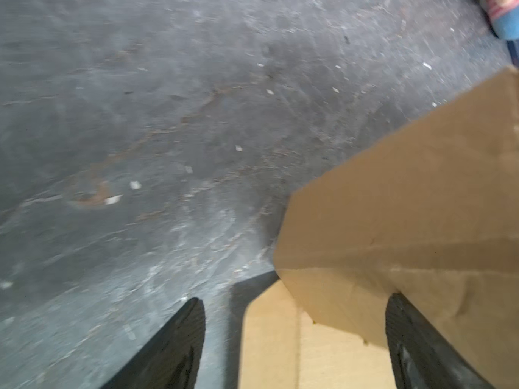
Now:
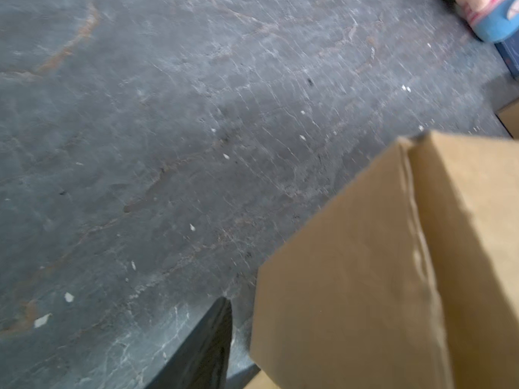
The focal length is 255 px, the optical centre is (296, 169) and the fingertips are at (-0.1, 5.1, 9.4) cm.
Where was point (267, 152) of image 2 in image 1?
[305, 96]
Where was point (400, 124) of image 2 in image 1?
[417, 97]
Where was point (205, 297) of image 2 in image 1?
[247, 208]
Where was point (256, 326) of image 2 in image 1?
[283, 237]
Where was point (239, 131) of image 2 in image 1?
[282, 71]
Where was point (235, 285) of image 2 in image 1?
[271, 204]
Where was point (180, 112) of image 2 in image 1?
[232, 41]
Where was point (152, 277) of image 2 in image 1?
[205, 182]
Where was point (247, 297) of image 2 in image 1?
[280, 215]
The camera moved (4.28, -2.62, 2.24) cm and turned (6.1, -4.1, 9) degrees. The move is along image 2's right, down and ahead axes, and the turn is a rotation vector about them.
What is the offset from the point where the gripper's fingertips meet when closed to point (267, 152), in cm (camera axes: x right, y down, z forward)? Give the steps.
Same point in image 1: (305, 96)
Lens distortion: small
Corrected for the turn = (305, 96) rotated by (-6.1, 4.1, -9) degrees = (314, 122)
Disparity in x = 314 − 267 = 47 px
Pixels from centre = 314 − 296 = 18 px
Depth = (focal length × move right − pixels from centre × move ahead) / disparity = (255 × 4.28 − 18 × 2.24) / 47 = (1091.4 − 40.32) / 47 = 1051.08 / 47 = 22.4 cm
Right of the camera = (x − centre x) × depth / focal length = (267 − 296) × 22.4 / 255 = -2.5 cm
Down from the camera = (y − centre y) × depth / focal length = (152 − 169) × 22.4 / 255 = -1.5 cm
Offset = (right, down, depth) − fingertips = (-2.5, -1.5, 22.4) − (-0.1, 5.1, 9.4) = (-2.4, -6.6, 13.0) cm
Between the fingers? no
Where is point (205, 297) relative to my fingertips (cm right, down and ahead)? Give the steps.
Same point in image 1: (247, 208)
Lens distortion: small
Corrected for the turn = (247, 208) rotated by (-6.1, 4.1, -9) degrees = (274, 242)
Disparity in x = 274 − 205 = 69 px
Pixels from centre = 274 − 296 = -22 px
Depth = (focal length × move right − pixels from centre × move ahead) / disparity = (255 × 4.28 − (-22) × 2.24) / 69 = (1091.4 − (-49.28)) / 69 = 1140.68 / 69 = 16.5 cm
Right of the camera ≈ -5.9 cm
Down from the camera ≈ 7.8 cm
Offset = (right, down, depth) − fingertips = (-5.9, 7.8, 16.5) − (-0.1, 5.1, 9.4) = (-5.8, 2.7, 7.1) cm
Between the fingers? no
